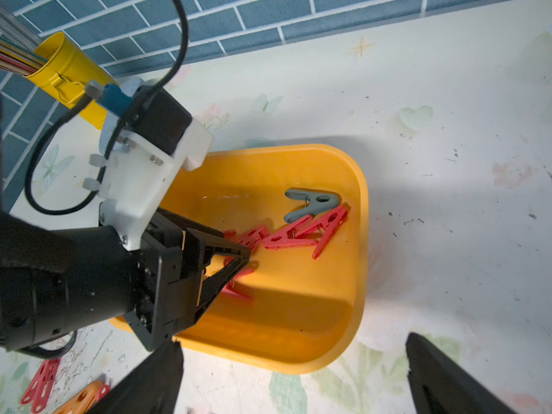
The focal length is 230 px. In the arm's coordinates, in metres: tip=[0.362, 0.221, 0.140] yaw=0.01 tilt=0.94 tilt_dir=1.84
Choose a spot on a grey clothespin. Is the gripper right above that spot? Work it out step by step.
Grey clothespin: pixel (324, 201)
Where the gripper would land: (336, 339)
Error right in the picture ~ -0.001 m
Error up in the picture ~ 0.121 m
Picture right, in the arm's axes = (cos(yaw), sin(yaw)) = (cos(0.01), sin(0.01)) = (1.000, 0.010)
Picture up, in the arm's axes = (-sin(yaw), cos(yaw)) = (-0.010, 1.000)
Move = error right * picture right + error up * picture up = -0.001 * (1.000, 0.010) + 0.121 * (-0.010, 1.000) = (-0.002, 0.121) m
Target = tip + move = (0.362, 0.221) + (-0.002, 0.121) = (0.360, 0.342) m
Distance to move = sqrt((-0.002)**2 + 0.121**2) = 0.121 m
Lined up (within 0.02 m)? 0.121 >= 0.02, so no
